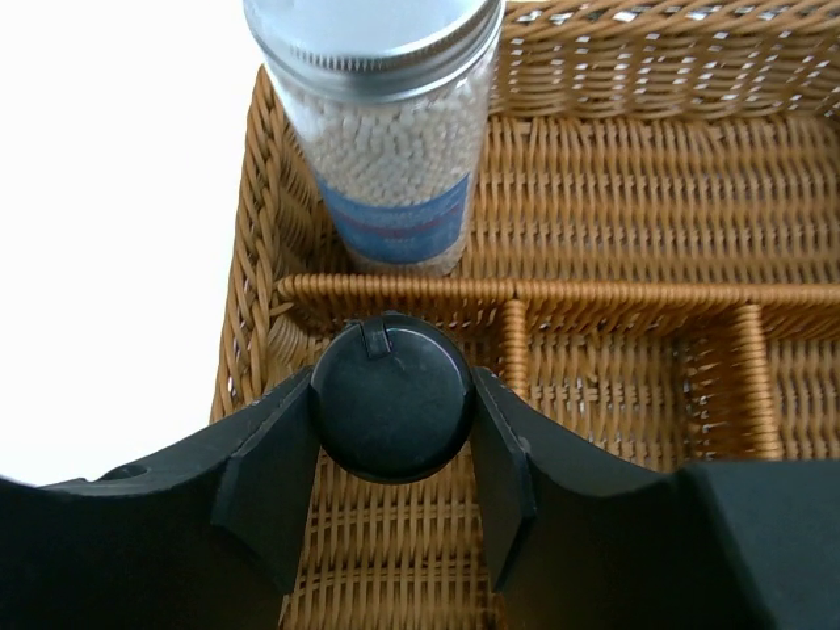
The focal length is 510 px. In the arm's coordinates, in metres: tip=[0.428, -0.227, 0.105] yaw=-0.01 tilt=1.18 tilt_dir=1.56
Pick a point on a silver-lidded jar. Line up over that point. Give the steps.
Silver-lidded jar: pixel (383, 82)
Going straight down, the gripper lands at: (394, 379)
Gap right in the image: about 0.000 m
Gap up in the image: about 0.051 m
Image right, in the arm's axes = (cos(yaw), sin(yaw)) = (cos(-0.01), sin(-0.01)) = (1.000, -0.010)
Image up, in the arm's axes = (-sin(yaw), cos(yaw)) = (0.010, 1.000)
Move = gap right * image right + gap up * image up = 0.000 * (1.000, -0.010) + 0.051 * (0.010, 1.000) = (0.001, 0.051) m
New position = tip + move = (0.428, -0.227) + (0.001, 0.051) = (0.429, -0.176) m
Distance to move = sqrt(0.001^2 + 0.051^2) = 0.051 m
Lined up to begin with (within 0.02 m)? 0.051 >= 0.02, so no
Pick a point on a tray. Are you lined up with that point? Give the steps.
Tray: pixel (572, 282)
Going straight down, the gripper lands at: (394, 379)
Gap right in the image: about 0.063 m
Gap up in the image: about 0.039 m
Image right, in the arm's axes = (cos(yaw), sin(yaw)) = (cos(-0.01), sin(-0.01)) = (1.000, -0.010)
Image up, in the arm's axes = (-sin(yaw), cos(yaw)) = (0.010, 1.000)
Move = gap right * image right + gap up * image up = 0.063 * (1.000, -0.010) + 0.039 * (0.010, 1.000) = (0.063, 0.038) m
New position = tip + move = (0.428, -0.227) + (0.063, 0.038) = (0.491, -0.189) m
Distance to move = sqrt(0.063^2 + 0.038^2) = 0.074 m
Lined up (within 0.02 m)? 0.074 >= 0.02, so no
